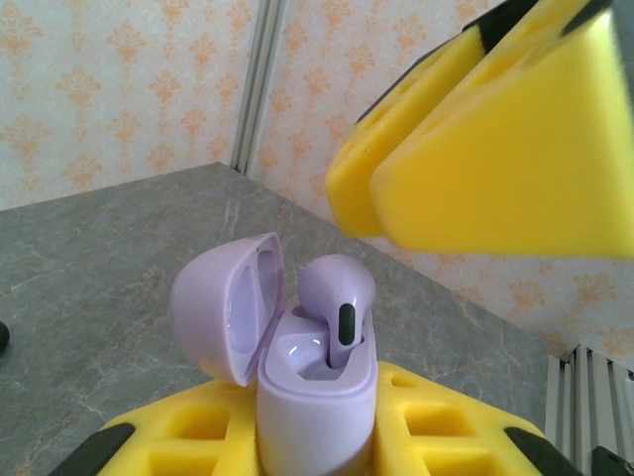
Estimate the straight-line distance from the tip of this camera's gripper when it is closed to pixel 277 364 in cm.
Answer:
3.2

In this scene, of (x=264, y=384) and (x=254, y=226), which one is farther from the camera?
(x=254, y=226)

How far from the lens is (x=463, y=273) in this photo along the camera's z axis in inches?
27.26

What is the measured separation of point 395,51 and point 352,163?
25.31 inches

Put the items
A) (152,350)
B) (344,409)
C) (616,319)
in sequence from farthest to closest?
(616,319)
(152,350)
(344,409)

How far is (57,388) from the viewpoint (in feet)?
1.110

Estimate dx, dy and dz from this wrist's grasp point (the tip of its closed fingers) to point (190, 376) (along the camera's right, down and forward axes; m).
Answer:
(-0.122, 0.101, 0.291)

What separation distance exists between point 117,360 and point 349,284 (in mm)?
374

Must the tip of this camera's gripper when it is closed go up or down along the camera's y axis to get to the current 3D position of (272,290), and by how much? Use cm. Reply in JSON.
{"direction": "up", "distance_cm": 2.3}

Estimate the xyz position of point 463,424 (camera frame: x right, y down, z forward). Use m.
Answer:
(0.026, 0.032, 0.066)

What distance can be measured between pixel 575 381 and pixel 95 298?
2.132 feet

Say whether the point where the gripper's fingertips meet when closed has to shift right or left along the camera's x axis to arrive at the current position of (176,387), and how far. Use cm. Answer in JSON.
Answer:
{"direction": "left", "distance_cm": 13.1}

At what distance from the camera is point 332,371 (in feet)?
0.233

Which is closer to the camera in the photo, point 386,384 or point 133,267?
point 386,384

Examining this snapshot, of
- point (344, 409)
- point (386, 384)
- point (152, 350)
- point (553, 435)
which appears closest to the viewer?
point (344, 409)

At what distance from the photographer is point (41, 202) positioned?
0.552 meters

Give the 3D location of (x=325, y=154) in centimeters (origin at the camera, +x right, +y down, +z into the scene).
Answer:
(2.6, -16.8, 77.3)

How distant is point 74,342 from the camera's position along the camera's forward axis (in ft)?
1.245

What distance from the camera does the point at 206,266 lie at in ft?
0.223

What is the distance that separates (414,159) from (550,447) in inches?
1.91

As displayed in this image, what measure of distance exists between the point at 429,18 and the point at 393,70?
0.301 ft

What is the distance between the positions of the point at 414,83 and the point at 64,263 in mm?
494

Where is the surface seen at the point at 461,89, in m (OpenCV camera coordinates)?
(0.026, -0.026, 0.069)

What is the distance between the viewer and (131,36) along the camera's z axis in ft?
1.824

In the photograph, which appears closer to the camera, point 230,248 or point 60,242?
point 230,248

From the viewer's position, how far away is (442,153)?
0.060 metres

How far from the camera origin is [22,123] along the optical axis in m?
0.494
